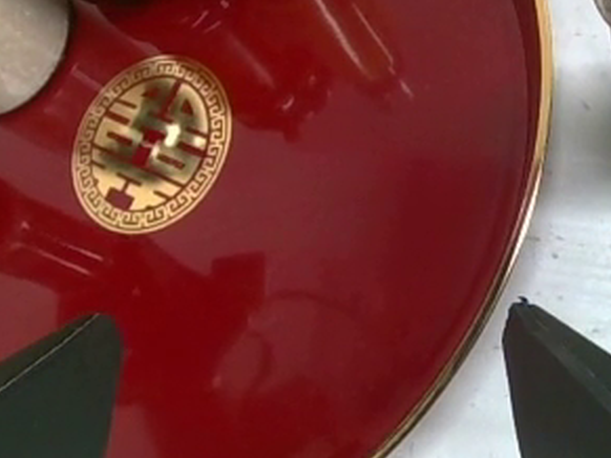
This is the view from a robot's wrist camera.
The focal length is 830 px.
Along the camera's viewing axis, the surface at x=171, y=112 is 308 millimetres out.
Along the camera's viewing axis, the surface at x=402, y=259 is 254 millimetres out.
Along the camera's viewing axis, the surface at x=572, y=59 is 252 millimetres out.
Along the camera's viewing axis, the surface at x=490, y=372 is 238 millimetres out.
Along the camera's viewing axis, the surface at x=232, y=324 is 274 millimetres out.
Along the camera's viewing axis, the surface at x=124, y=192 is 308 millimetres out.
